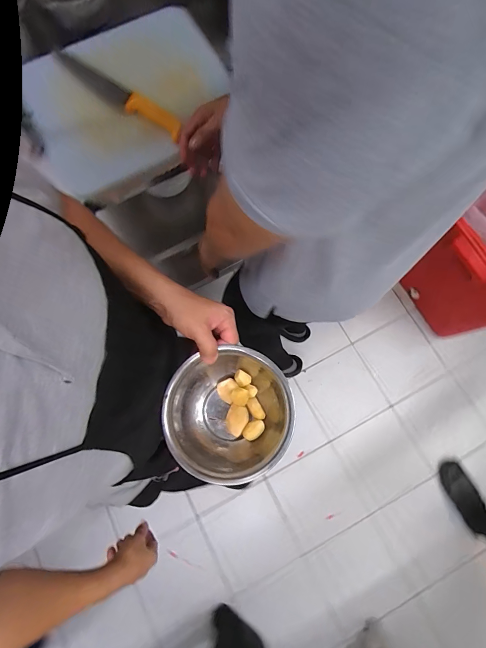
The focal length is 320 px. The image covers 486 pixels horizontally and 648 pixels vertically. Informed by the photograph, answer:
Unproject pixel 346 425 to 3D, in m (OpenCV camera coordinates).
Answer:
(0.427, 0.419, 1.301)

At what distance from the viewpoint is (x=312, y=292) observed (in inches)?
18.68

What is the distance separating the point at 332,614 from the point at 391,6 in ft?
5.155

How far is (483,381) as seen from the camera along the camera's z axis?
4.303 feet

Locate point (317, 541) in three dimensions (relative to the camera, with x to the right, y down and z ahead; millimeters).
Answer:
(281, 823, 1199)

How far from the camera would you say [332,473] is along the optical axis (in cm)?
124.3

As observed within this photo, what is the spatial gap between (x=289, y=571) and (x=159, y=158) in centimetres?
140.9

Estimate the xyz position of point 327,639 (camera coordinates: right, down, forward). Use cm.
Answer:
(29.5, 110.6, 111.1)

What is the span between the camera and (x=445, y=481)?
1238 millimetres

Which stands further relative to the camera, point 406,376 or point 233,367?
point 406,376

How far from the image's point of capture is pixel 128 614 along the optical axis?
3.713 feet

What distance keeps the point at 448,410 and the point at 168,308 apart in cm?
132.5

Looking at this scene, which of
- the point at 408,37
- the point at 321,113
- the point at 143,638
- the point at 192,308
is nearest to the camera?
the point at 408,37

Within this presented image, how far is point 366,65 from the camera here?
0.410 feet

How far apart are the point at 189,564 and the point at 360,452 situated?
77.6cm

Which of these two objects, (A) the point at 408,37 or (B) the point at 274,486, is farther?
(B) the point at 274,486

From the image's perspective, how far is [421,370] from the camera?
132.2cm

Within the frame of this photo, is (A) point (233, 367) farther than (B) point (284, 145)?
Yes

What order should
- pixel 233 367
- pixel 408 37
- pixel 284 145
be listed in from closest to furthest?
pixel 408 37, pixel 284 145, pixel 233 367

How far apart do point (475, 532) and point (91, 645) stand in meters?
1.448

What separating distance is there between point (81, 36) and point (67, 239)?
673mm

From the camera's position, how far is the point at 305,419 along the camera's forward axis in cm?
128.4

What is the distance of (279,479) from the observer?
1.235m
